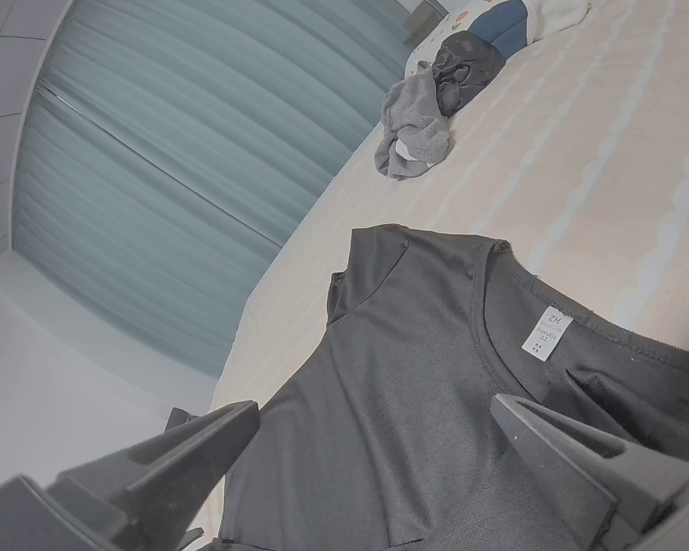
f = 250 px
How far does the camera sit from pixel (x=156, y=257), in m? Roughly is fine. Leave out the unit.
1.7
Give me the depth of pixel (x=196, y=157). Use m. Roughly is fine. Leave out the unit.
1.4
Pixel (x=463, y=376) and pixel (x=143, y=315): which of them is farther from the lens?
pixel (x=143, y=315)
